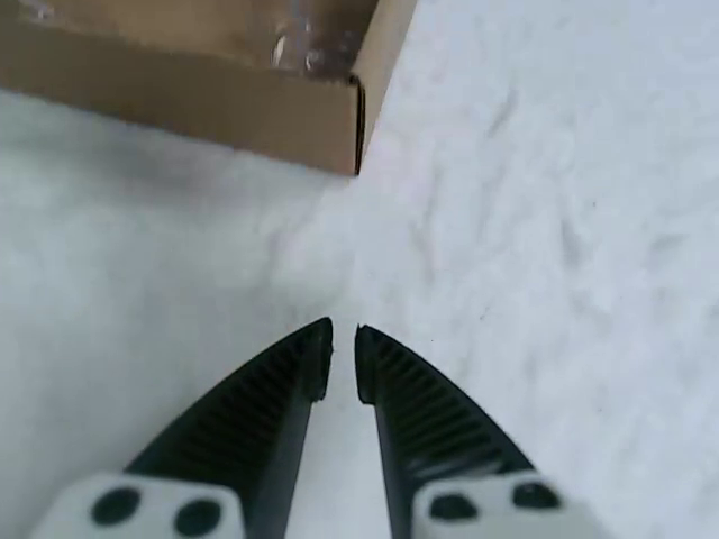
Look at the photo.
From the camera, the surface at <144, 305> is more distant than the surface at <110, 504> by 9.7 cm.
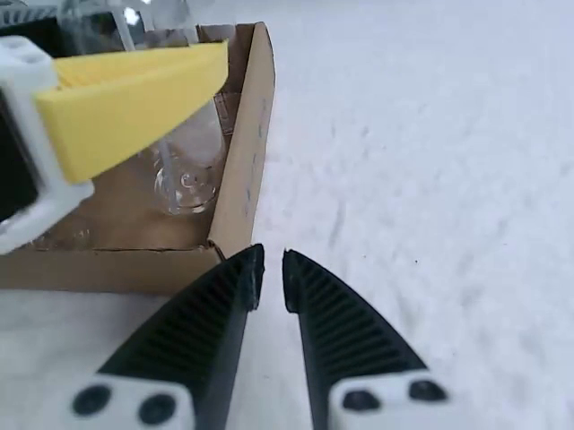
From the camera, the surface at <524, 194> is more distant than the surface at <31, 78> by 13.4 cm.
